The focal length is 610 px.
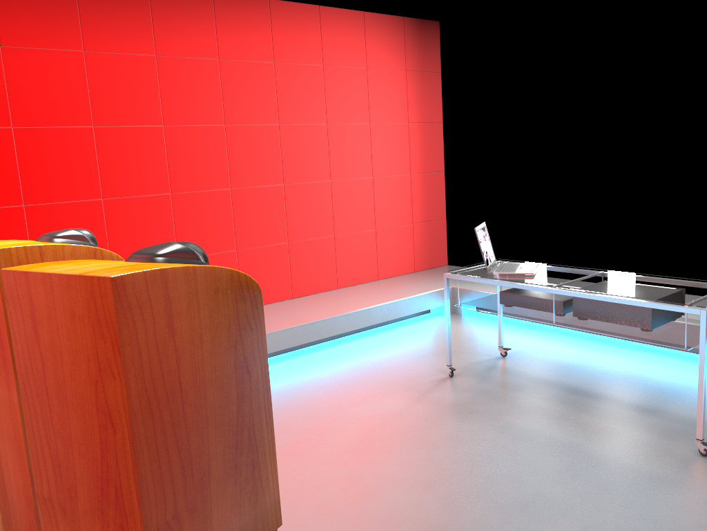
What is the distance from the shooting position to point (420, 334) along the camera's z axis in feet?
16.2

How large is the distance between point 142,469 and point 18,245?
23.4 inches

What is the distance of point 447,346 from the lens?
392cm

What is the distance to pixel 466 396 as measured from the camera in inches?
142

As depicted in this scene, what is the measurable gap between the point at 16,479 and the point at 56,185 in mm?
3415

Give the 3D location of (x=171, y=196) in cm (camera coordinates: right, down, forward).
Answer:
(-137, -52, 462)

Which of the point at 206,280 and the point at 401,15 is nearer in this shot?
the point at 206,280

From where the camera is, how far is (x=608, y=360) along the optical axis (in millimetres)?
4076

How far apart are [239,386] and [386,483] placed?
82.3 inches

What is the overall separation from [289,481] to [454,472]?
744 mm

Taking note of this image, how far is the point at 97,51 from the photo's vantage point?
13.8ft

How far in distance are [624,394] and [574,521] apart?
1386mm

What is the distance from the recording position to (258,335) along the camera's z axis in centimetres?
82

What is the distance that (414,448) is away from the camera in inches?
118

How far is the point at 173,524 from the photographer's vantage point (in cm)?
70

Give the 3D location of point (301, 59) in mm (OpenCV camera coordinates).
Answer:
(-444, -1751, 5219)

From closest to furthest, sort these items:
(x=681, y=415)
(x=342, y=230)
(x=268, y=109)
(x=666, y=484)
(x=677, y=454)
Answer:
1. (x=666, y=484)
2. (x=677, y=454)
3. (x=681, y=415)
4. (x=268, y=109)
5. (x=342, y=230)

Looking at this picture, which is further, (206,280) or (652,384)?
(652,384)

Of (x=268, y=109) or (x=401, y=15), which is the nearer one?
(x=268, y=109)

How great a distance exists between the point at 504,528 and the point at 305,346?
267 cm

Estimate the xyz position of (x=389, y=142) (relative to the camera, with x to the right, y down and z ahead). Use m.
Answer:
(0.35, -1.19, 5.93)

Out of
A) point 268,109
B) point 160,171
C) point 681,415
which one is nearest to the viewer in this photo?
point 681,415

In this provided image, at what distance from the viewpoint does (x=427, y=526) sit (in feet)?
7.75
